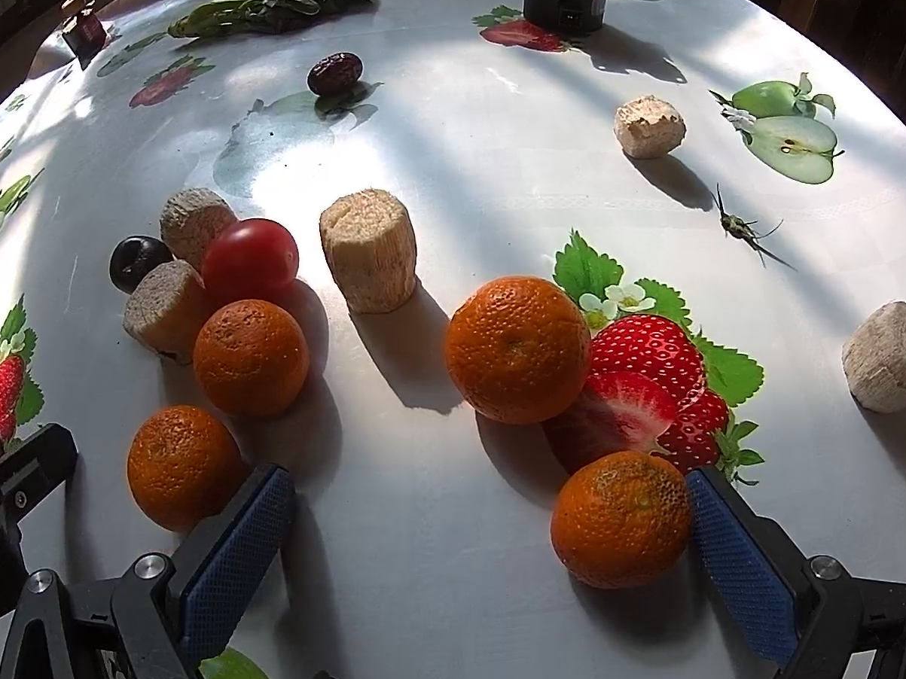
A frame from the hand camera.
Q: After the red tomato at x=250, y=260 and the small orange at x=620, y=519 trade places, the red tomato at x=250, y=260 ends up on which side of where it started in the image, right or left?
A: right
Q: Should the photographer's focus distance for the small orange at x=620, y=519 be set farther or nearer compared with that for the dark plum at x=138, y=263?
A: nearer
Q: In the camera view, does sliding the red tomato at x=250, y=260 toward the insect at x=743, y=226 mean moving it left or right?
A: right
Q: If this shot were displayed mirrored, like a selfie preview, is the dark plum at x=138, y=263 on the right or left of the small orange at x=620, y=519?
A: right
Q: To drag a selection box from the center of the small orange at x=620, y=519 to the center of the dark plum at x=138, y=263 in top-origin pixel coordinates, would the y displacement be positive or negative?
A: negative
Q: Which side of the insect at x=743, y=226, left or right as the camera sees it, would you poke so that it slides farther from the dark plum at x=138, y=263?
A: left
